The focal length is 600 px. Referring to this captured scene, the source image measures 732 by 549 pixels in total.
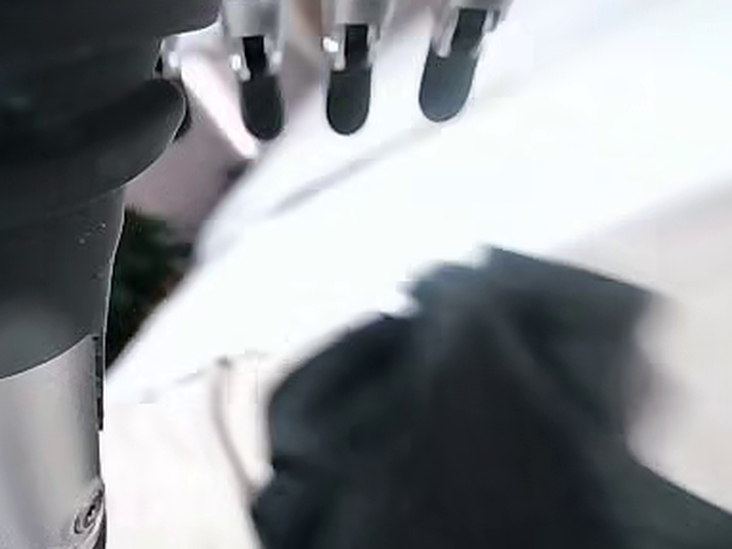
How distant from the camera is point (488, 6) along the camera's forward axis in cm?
16.1

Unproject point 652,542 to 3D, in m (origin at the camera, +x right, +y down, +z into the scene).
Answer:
(0.103, 0.099, 0.243)

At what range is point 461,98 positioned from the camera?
19.7cm

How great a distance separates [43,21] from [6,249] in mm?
22

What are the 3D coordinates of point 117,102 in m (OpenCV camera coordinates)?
(-0.025, -0.017, 0.057)

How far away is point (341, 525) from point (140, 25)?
29.4cm

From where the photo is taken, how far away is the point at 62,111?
5.2cm

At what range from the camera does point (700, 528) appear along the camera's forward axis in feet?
0.797

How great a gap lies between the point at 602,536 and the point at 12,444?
241mm

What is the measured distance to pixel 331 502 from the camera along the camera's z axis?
12.71 inches

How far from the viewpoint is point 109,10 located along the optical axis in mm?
51

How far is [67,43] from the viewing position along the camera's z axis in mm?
49

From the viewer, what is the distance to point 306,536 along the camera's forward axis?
0.316 meters

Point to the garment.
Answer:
(480, 519)
